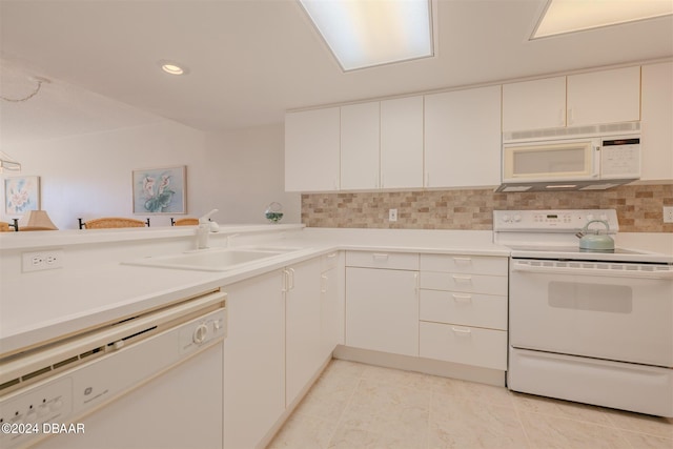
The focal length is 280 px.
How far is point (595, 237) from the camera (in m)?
1.809
